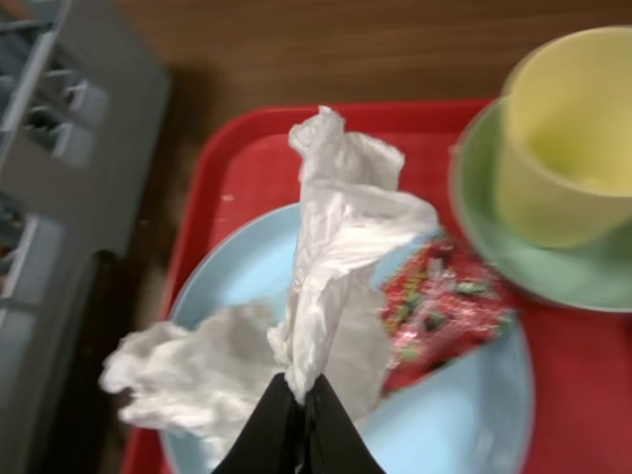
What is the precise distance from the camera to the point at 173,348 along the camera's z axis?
0.681 feet

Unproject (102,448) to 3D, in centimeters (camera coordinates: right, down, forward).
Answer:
(-12.6, 12.4, 24.4)

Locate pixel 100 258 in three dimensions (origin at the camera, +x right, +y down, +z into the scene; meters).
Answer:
(-0.145, 0.015, 0.280)

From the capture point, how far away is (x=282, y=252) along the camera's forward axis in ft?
0.841

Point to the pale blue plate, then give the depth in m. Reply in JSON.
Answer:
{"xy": [461, 408], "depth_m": 0.216}

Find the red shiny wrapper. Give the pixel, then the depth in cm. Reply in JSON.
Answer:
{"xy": [441, 306], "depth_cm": 22.0}

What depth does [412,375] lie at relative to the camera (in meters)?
0.214

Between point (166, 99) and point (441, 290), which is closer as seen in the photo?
point (441, 290)

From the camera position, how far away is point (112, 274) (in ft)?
0.939

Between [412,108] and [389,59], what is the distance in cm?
6.3

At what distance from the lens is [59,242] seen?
0.792 ft

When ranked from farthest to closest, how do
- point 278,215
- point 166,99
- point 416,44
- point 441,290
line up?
point 166,99 → point 416,44 → point 278,215 → point 441,290

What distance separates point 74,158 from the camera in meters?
0.250

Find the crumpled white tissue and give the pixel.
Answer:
(329, 250)

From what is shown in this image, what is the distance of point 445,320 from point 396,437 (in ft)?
0.210

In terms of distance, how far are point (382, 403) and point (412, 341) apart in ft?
0.122

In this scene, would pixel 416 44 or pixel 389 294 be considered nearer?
pixel 389 294

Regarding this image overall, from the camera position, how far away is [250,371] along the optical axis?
0.686ft

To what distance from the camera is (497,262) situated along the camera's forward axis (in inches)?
8.03

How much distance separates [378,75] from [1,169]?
0.238 meters
